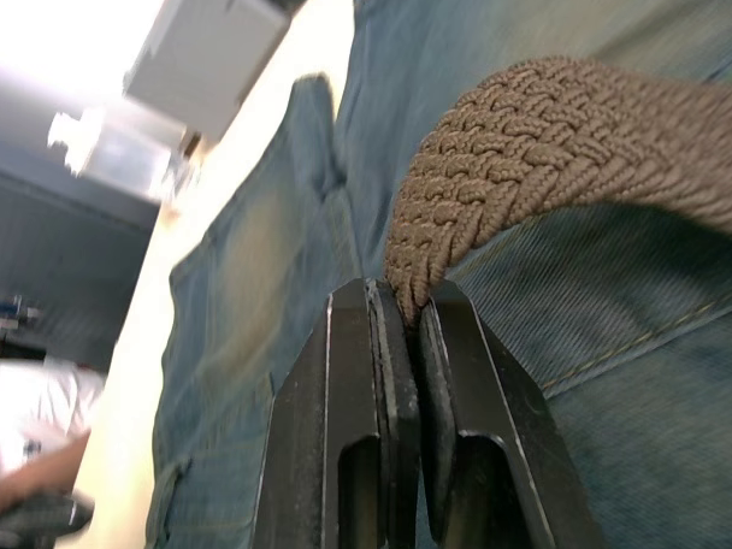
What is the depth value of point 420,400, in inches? 3 inches
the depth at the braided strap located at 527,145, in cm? 7 centimeters
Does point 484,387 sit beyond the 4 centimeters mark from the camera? yes
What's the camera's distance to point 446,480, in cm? 6 centimeters
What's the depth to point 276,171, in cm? 41 centimeters
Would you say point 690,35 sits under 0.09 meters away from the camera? no
